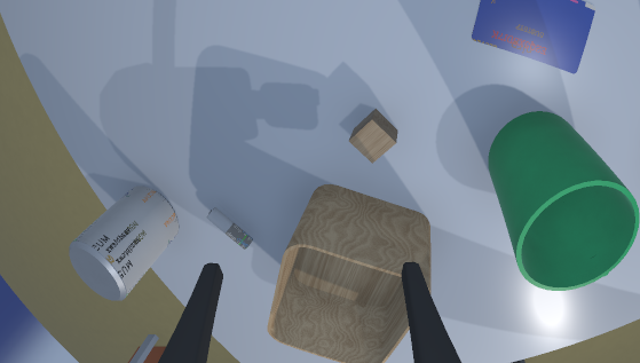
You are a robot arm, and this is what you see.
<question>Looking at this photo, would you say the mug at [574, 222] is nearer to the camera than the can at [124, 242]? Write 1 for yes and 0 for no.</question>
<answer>1</answer>
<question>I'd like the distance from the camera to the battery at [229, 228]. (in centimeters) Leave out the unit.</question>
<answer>34.7</answer>
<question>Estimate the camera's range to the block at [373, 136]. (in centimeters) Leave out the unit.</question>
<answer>25.0</answer>
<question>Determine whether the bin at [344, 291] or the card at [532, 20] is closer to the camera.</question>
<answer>card</answer>
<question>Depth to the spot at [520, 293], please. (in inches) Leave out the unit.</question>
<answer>12.6</answer>
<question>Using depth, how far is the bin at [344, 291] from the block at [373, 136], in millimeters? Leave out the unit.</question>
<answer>187</answer>
